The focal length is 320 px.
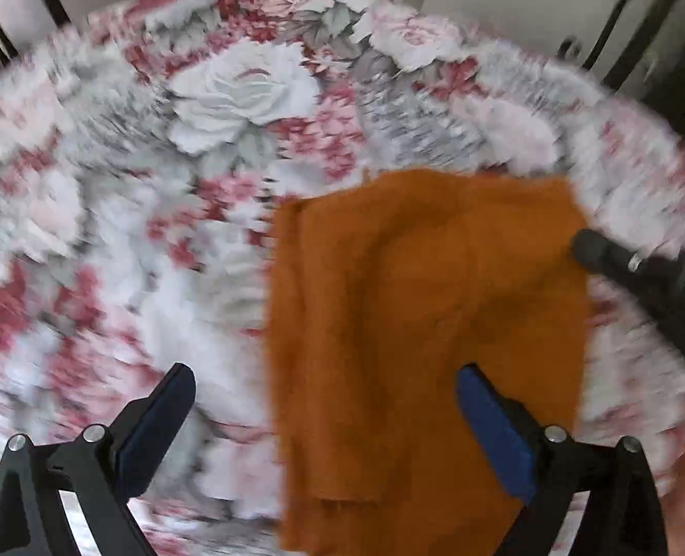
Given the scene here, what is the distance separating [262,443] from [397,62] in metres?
0.25

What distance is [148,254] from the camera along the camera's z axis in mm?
144

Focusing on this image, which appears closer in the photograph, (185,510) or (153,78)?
(185,510)

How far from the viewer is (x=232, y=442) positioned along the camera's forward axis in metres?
0.14

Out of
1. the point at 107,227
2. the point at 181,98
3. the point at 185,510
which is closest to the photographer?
the point at 185,510

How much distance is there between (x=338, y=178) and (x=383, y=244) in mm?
65

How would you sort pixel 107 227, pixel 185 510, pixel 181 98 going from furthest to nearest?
pixel 181 98, pixel 107 227, pixel 185 510

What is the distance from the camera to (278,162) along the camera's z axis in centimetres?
17.1

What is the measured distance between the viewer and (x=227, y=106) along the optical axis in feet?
0.56

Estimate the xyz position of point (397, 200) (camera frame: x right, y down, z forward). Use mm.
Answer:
(22, -31, 124)

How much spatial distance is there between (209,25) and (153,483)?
0.31 meters

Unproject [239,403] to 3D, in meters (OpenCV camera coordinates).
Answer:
(-0.050, 0.062, 0.142)

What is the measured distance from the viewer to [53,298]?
0.13 meters

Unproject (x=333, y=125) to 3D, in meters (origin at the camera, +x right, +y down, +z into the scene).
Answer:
(-0.004, -0.090, 0.173)

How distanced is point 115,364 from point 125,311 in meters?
0.03

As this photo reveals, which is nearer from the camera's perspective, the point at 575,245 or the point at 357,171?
the point at 575,245

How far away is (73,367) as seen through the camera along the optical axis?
129mm

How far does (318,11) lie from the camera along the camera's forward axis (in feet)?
0.59

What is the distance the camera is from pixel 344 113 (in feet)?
0.57

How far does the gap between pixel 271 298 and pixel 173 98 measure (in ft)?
0.50

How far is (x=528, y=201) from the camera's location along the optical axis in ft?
0.43

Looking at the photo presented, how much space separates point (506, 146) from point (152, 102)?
9.31 inches
